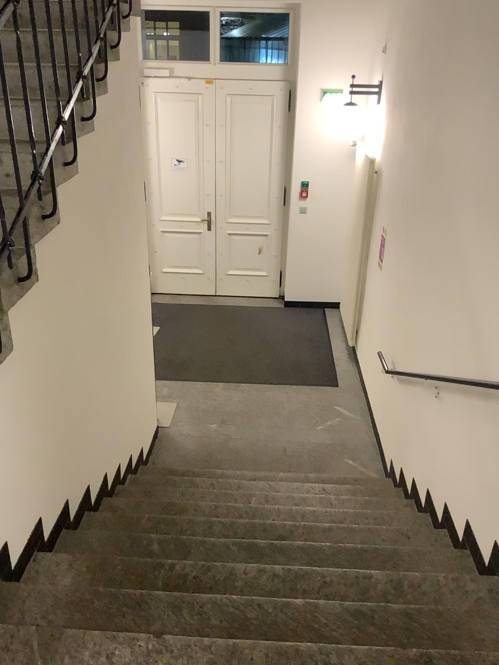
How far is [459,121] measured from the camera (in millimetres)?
3211

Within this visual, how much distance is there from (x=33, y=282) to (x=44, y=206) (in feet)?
0.99

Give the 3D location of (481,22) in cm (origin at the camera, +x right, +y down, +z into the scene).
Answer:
(112, -149, 287)

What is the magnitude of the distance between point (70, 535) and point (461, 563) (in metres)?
1.77

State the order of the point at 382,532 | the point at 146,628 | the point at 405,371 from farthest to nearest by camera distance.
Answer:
the point at 405,371
the point at 382,532
the point at 146,628

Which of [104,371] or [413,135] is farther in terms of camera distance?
[413,135]

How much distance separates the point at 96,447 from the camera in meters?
3.39

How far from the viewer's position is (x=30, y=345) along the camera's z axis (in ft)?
7.73

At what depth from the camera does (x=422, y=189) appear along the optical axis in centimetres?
393

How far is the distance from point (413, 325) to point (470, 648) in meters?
2.32

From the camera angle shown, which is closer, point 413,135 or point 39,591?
point 39,591

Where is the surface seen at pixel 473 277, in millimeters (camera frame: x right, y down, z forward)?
(1077, -266, 2893)

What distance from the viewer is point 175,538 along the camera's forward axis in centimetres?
285

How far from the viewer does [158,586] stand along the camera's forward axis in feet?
7.41

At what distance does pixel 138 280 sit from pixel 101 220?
3.59 feet

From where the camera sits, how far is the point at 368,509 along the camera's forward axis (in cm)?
352

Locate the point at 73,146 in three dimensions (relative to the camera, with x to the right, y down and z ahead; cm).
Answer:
(-76, -81, 260)

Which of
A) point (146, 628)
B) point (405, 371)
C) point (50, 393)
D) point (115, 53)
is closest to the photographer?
point (146, 628)

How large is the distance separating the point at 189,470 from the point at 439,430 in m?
1.93

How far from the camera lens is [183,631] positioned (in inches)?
75.3

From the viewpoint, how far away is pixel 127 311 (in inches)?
160

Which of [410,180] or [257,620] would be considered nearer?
[257,620]

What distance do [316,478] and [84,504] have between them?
1735 mm
